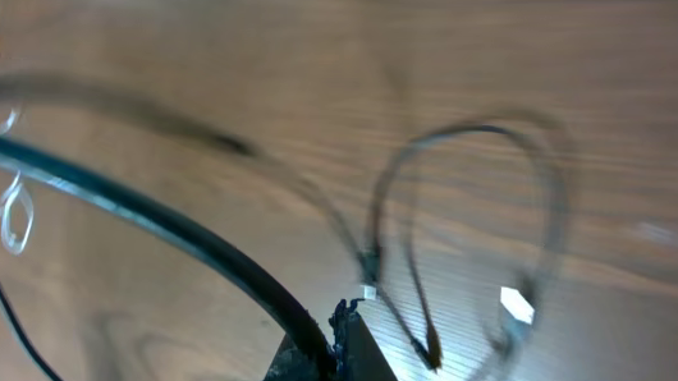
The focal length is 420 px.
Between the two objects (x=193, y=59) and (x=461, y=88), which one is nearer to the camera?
(x=461, y=88)

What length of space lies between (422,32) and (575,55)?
0.116 m

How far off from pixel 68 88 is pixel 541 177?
2.241 feet

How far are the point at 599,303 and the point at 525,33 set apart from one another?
0.199m

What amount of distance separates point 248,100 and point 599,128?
12.63 inches

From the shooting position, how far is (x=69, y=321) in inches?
23.71

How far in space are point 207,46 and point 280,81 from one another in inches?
4.91

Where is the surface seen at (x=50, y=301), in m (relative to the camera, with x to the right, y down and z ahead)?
(-0.464, 0.178, 0.633)

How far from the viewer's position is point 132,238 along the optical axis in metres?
0.535

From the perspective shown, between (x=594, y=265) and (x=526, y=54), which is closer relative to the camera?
(x=594, y=265)

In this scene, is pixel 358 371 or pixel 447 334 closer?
pixel 358 371

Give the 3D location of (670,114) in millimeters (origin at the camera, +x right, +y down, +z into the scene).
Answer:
(209, -48, 274)

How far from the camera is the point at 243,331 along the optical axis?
0.433 meters

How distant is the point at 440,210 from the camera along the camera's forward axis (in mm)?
341

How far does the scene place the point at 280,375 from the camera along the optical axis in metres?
0.069

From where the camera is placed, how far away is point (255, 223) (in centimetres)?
43.3

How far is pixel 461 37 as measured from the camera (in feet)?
1.116

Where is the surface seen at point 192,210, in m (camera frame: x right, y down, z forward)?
(-0.174, 0.023, 0.482)

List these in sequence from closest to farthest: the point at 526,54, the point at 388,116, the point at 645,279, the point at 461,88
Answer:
the point at 645,279 → the point at 526,54 → the point at 461,88 → the point at 388,116

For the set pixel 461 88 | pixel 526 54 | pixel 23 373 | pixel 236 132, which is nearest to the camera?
pixel 526 54

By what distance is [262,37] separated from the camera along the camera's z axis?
0.442 m

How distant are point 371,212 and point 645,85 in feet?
0.694

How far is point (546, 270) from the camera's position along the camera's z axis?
0.989 ft
